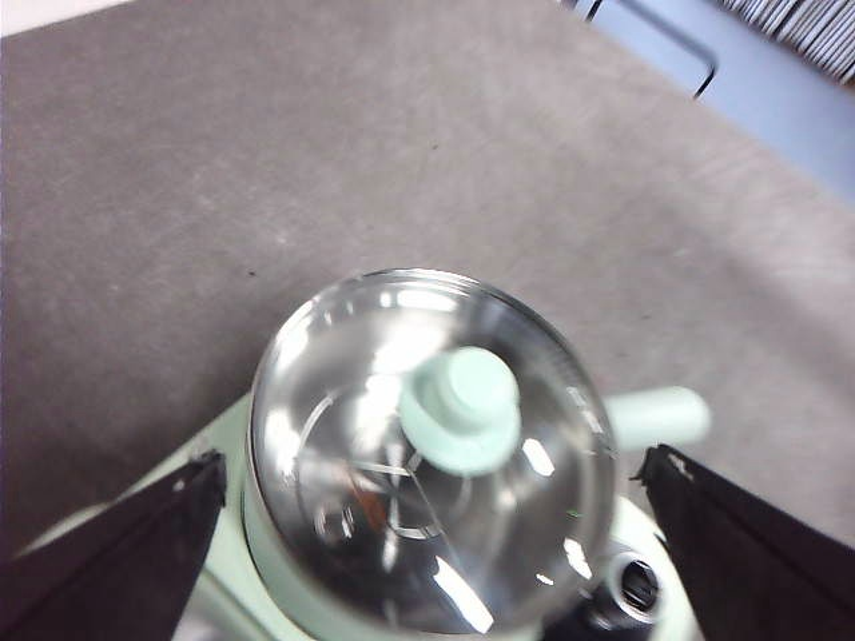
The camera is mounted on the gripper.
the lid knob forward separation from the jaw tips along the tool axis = 8.8 centimetres.
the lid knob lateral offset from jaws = Right: 0.7 centimetres.
